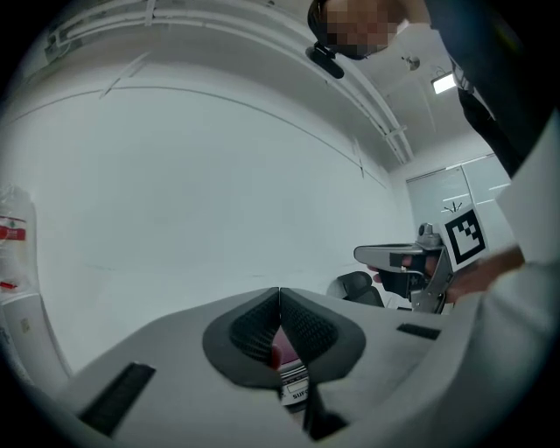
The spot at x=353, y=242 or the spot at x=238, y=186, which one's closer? the spot at x=238, y=186
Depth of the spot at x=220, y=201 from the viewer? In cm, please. 58.0 cm
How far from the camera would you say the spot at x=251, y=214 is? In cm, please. 65.0 cm
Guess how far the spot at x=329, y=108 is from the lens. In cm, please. 139.9 cm
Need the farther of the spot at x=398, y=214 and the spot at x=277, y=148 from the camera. the spot at x=398, y=214
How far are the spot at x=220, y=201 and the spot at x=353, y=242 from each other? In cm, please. 106.1 cm
